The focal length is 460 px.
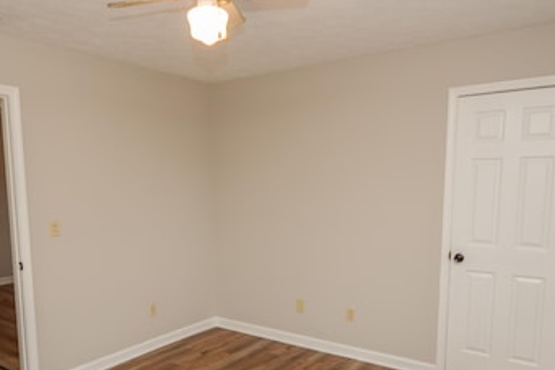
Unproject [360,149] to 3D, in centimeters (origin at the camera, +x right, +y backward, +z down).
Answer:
(67, -385, -27)

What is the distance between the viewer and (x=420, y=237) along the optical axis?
358 cm

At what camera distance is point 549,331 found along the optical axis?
3102mm

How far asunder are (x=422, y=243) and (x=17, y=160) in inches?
118

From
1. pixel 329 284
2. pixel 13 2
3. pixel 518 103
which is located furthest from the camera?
pixel 329 284

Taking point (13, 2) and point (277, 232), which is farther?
point (277, 232)

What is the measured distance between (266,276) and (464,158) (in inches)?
81.1

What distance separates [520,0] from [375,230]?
1.83m

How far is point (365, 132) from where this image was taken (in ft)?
12.5

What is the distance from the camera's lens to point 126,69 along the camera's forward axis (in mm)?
3852

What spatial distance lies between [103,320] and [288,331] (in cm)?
169

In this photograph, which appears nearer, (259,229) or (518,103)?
(518,103)

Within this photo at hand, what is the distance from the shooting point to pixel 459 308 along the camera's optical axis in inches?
135

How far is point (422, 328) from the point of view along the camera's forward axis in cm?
357

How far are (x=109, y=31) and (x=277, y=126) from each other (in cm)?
170

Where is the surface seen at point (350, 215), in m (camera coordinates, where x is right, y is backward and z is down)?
(0.61, -3.91, 0.28)

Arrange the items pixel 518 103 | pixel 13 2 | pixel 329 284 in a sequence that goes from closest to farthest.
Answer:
pixel 13 2
pixel 518 103
pixel 329 284

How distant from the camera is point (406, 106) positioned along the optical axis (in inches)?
143

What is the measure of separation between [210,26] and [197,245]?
9.87ft

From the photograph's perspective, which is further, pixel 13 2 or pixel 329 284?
pixel 329 284

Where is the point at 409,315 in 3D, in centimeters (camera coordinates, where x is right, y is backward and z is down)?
(104, -363, 105)

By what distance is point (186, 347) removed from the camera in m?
4.07

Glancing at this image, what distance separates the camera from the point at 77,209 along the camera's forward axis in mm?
3469
